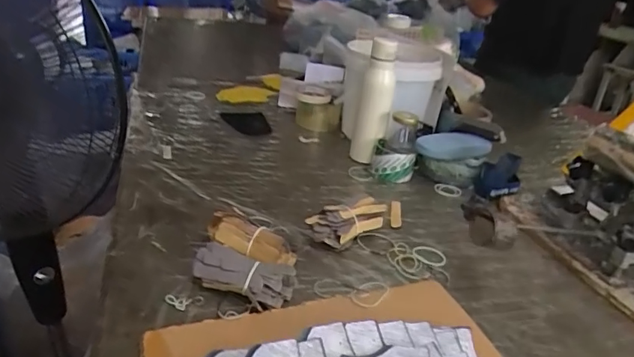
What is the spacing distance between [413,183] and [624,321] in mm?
401

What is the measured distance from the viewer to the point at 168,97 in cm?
115.9

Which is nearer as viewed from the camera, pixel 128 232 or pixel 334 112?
pixel 128 232

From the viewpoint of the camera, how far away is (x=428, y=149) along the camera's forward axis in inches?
34.27

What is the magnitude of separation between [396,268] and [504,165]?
389mm

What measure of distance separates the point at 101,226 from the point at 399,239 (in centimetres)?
51.3

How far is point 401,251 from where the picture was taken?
69.6 centimetres

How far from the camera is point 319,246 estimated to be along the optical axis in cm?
66.9

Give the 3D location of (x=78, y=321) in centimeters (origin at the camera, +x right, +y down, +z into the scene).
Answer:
(-44.4, 26.7, 88.4)

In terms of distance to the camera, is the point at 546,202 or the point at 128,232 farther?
the point at 546,202

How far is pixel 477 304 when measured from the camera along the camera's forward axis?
0.607 metres

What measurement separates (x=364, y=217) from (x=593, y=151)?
345 mm

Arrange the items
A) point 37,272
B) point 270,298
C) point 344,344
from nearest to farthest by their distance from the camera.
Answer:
point 344,344
point 270,298
point 37,272

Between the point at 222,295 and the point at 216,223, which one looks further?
the point at 216,223

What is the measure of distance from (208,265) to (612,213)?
0.570m

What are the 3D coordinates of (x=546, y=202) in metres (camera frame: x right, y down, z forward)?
(0.403, 0.043, 0.831)

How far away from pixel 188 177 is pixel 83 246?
0.769 ft

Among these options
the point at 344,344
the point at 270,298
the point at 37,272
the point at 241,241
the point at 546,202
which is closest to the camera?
the point at 344,344

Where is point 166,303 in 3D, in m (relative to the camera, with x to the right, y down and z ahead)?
(-0.170, 0.141, 0.534)

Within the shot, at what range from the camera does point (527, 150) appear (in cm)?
116.5

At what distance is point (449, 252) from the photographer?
28.23 inches

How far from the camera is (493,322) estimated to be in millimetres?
585

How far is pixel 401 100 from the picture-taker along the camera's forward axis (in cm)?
102.0
